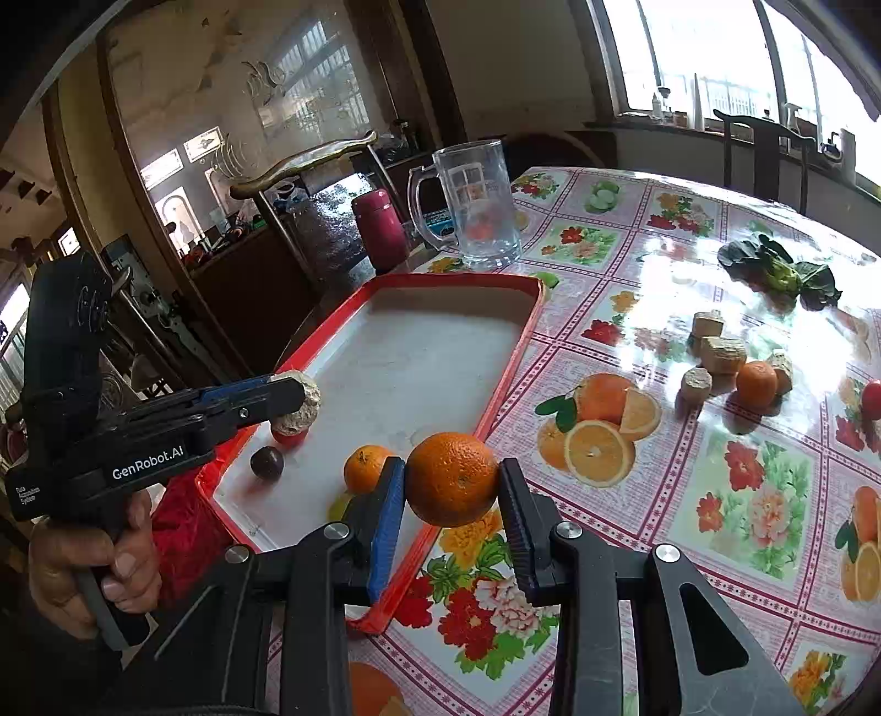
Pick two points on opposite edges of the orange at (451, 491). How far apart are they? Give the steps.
Real span ≈ 3.4 cm
Opposite edges: (451, 432), (451, 526)
Span in the image = 526 − 432 = 94 px
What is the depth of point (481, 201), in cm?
34.4
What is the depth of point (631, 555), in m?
0.070
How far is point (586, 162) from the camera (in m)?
1.320
